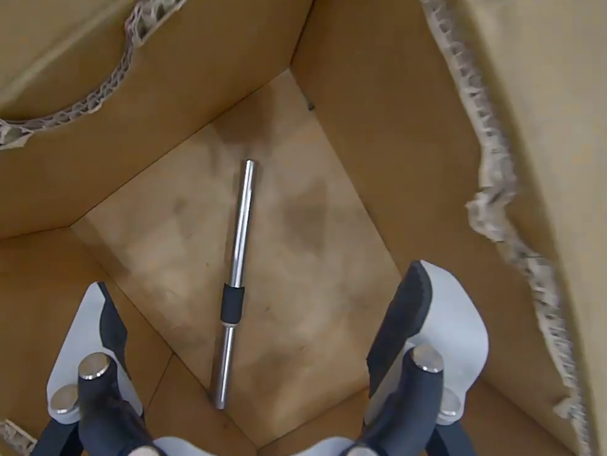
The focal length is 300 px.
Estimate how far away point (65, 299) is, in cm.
20.3
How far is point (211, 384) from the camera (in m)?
0.29
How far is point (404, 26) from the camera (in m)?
0.10
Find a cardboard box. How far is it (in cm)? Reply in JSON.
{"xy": [71, 126], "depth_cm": 11.9}
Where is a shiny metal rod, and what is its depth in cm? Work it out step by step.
Location: (233, 289)
Endpoints: (221, 409), (247, 159)
Span in pixels = √((247 − 221)² + (409 − 159)²) = 251 px
Real span ≈ 22.5 cm
Distance = focal length × real span / span in pixels = 300 × 22.5 / 251 = 26.9 cm
